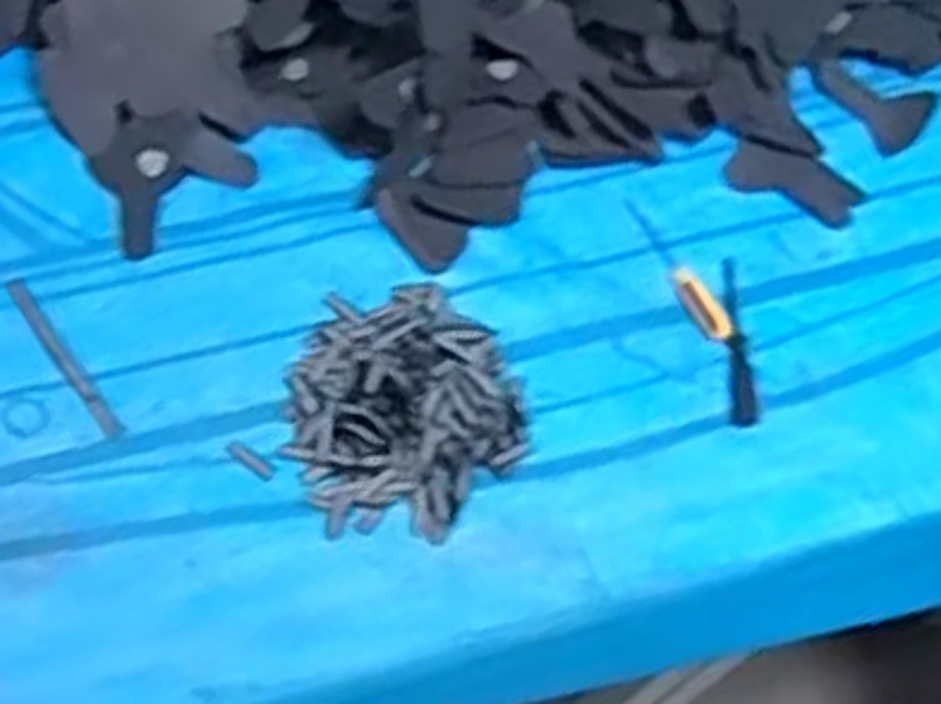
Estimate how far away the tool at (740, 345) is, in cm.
101.1
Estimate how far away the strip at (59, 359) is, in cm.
98.6
